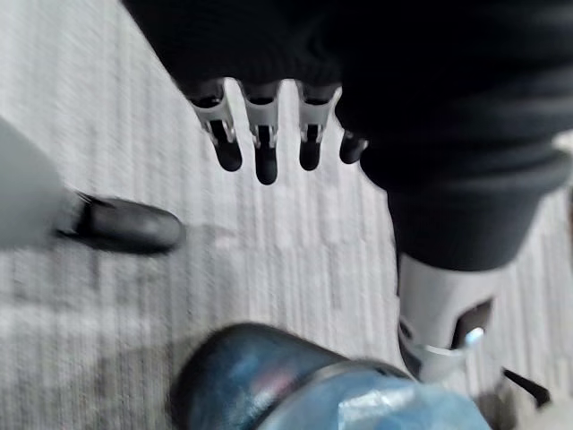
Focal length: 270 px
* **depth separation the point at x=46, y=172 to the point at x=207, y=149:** 9 inches
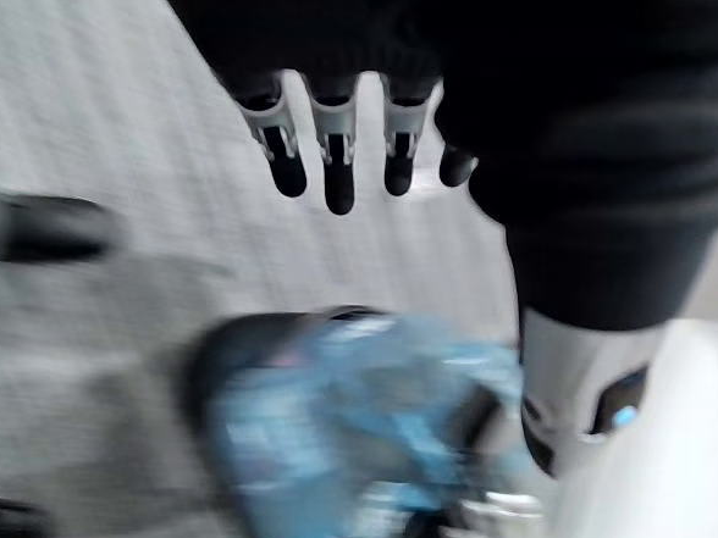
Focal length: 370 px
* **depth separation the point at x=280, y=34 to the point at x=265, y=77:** 1 inch
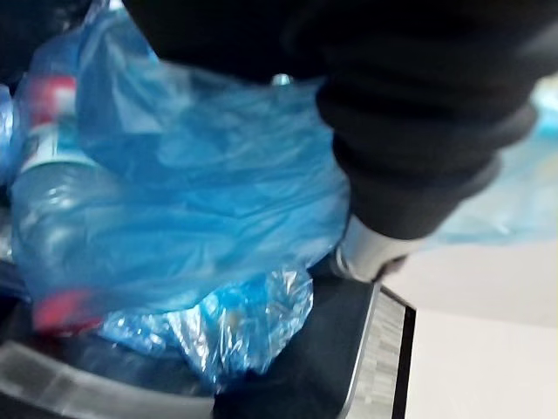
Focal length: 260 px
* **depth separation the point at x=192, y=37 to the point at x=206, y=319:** 6 inches
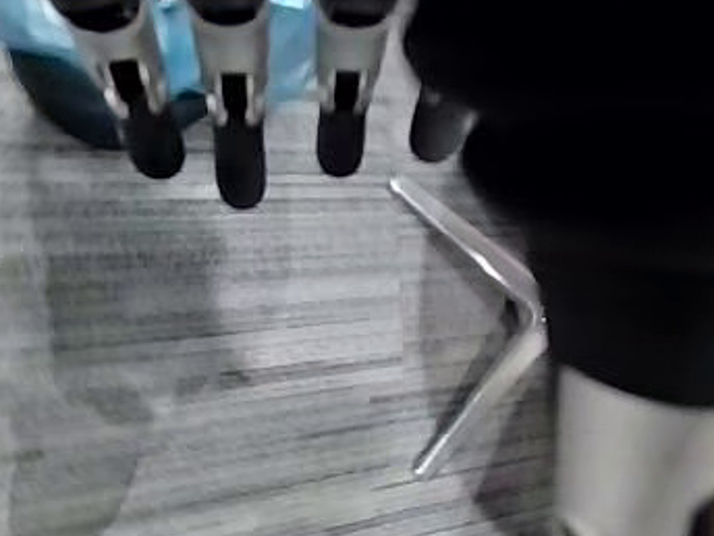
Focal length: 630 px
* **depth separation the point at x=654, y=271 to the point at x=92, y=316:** 19 inches
